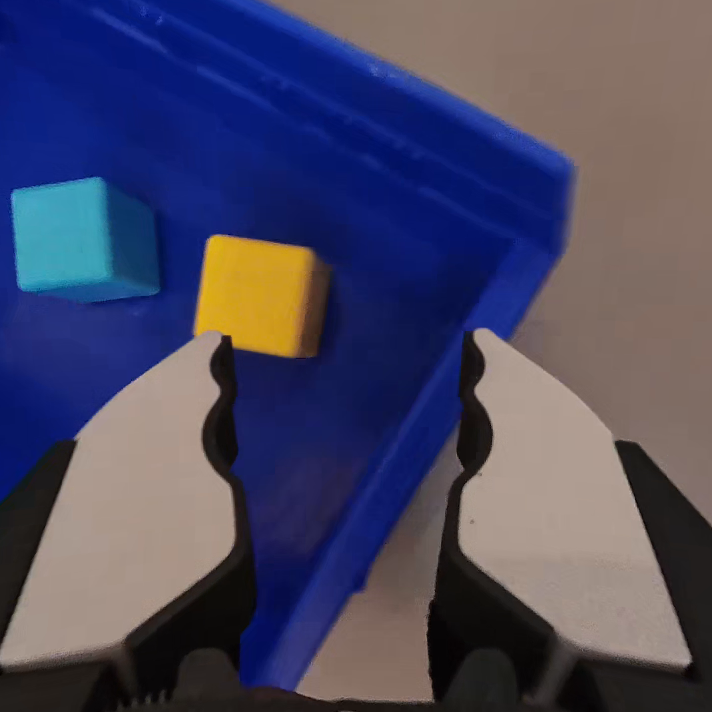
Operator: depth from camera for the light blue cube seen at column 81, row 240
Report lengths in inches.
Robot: About 8.3 in
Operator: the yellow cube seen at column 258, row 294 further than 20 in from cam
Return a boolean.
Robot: False
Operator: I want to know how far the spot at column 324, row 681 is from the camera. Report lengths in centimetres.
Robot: About 24.2 cm
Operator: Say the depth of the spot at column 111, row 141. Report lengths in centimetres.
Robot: About 25.7 cm
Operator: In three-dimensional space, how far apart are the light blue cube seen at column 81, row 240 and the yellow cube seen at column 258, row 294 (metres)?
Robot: About 0.074 m
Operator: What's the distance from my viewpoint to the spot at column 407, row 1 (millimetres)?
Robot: About 240 mm
